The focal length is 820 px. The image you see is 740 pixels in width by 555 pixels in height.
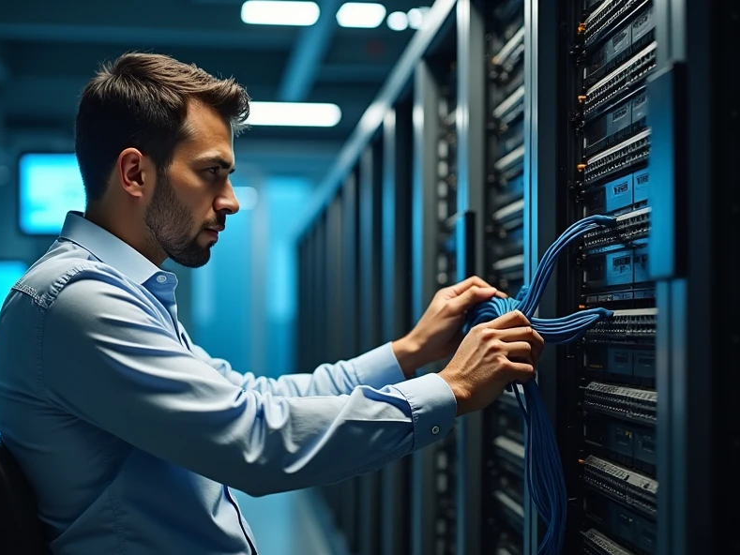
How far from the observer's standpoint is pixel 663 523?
887mm

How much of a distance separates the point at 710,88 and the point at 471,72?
34.7 inches

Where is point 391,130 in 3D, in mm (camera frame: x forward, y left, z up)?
(2563, -66, 456)

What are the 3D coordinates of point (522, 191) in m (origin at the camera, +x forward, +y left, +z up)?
(1.53, -0.28, 0.16)

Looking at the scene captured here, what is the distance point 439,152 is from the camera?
6.87ft

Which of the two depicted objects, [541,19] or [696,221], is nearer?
[696,221]

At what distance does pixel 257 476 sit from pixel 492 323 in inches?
16.0

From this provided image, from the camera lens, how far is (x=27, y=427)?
1.22 m

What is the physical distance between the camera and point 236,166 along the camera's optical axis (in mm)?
7888

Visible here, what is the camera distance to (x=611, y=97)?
1.18 metres

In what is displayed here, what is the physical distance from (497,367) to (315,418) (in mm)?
272

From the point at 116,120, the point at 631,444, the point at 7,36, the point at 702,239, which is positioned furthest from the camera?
the point at 7,36

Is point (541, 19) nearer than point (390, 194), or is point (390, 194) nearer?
point (541, 19)

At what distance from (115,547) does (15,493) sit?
0.17 m

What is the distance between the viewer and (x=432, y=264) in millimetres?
2078

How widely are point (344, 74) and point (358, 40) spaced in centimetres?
90

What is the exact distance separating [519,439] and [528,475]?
1.21 feet

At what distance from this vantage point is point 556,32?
4.26 ft

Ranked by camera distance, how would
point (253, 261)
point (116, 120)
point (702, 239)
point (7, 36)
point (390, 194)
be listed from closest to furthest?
point (702, 239) → point (116, 120) → point (390, 194) → point (7, 36) → point (253, 261)

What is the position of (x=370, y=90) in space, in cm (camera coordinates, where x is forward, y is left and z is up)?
(680, -1, 154)

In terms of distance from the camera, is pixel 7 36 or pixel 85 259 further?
pixel 7 36

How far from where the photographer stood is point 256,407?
117 cm

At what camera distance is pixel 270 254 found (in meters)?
9.22
